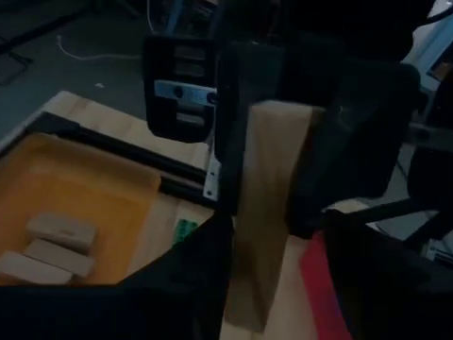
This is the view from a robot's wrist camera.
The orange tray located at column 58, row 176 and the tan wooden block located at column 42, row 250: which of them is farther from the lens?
That would be the orange tray.

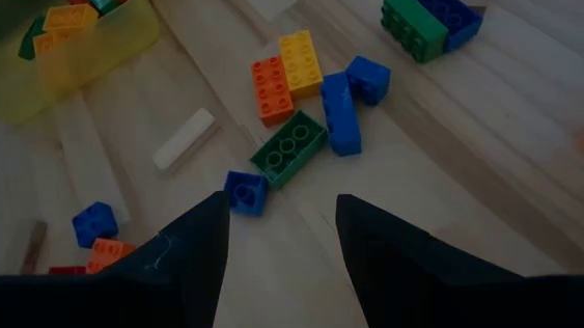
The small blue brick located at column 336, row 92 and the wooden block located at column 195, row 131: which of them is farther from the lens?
That would be the wooden block.

